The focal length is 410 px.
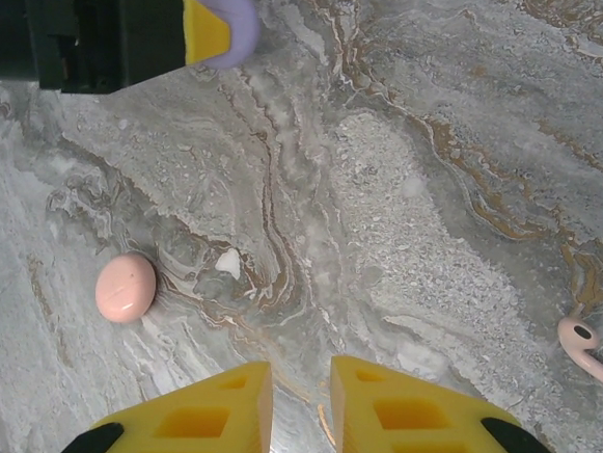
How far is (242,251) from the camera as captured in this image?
269 mm

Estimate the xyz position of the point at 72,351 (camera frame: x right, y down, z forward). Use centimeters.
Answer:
(-18.2, 9.9, 31.7)

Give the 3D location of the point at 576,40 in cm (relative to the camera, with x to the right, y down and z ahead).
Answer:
(14.2, -9.6, 20.9)

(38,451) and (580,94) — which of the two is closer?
(580,94)

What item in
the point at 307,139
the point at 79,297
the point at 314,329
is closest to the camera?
the point at 314,329

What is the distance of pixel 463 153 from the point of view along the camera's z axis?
0.22m

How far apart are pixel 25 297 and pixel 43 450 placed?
0.13m

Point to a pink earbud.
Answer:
(576, 346)

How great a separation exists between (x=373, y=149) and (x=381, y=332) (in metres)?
0.11

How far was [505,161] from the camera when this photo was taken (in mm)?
210

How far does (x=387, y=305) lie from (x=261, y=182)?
11.8cm

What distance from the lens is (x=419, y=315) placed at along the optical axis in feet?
0.69

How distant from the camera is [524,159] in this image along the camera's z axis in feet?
0.68

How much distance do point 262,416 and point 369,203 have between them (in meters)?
0.17

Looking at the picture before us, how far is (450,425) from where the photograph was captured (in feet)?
0.20

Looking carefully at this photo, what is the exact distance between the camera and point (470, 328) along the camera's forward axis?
0.20 m

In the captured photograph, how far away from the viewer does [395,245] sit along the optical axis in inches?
8.88

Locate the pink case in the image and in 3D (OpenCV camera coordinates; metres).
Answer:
(126, 286), at (-0.122, 0.041, 0.279)

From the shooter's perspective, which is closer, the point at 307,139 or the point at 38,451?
the point at 307,139
